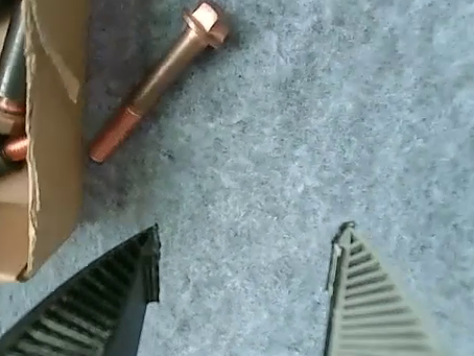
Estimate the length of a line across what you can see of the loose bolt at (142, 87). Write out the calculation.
Physical size ~ 6.5 cm
Edge pixels: (99, 130), (221, 11)
Size in the image = sqrt((221 - 99)**2 + (130 - 11)**2) = 170 px
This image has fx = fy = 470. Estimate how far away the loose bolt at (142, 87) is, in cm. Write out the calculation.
Depth = focal length * physical size / size in the image = 470 * 6.5 / 170 = 18.0 cm
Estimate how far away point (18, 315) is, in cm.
22.6
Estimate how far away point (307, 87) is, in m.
0.172
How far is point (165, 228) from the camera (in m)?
0.198
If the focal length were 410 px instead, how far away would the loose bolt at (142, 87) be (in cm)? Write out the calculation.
Depth = focal length * physical size / size in the image = 410 * 6.5 / 170 = 15.7 cm
